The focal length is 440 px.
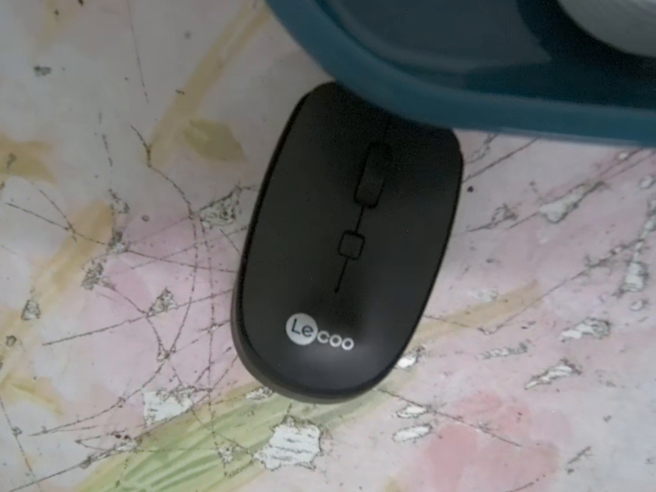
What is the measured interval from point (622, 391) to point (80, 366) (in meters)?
0.207

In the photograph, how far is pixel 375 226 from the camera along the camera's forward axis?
0.408ft

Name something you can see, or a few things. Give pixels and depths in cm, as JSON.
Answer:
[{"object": "black mouse", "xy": [348, 242], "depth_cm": 12.3}]

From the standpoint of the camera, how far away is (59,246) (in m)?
0.154

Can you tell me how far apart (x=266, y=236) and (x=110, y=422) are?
0.106m

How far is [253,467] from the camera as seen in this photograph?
0.574 feet

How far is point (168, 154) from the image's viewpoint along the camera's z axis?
0.147 m

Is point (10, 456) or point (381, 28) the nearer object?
point (381, 28)

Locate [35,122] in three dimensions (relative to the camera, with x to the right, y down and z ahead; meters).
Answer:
(-0.093, -0.036, 0.144)

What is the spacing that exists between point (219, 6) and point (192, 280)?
8.1 centimetres

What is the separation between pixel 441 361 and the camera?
0.164 metres

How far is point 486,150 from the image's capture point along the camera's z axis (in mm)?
147

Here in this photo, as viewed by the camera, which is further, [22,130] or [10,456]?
[10,456]

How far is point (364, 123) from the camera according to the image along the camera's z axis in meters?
0.124

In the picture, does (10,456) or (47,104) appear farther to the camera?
(10,456)

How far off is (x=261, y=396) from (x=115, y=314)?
6.1 cm

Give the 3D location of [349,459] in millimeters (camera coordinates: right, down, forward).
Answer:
(8, 82, 174)

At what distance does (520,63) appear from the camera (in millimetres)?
139
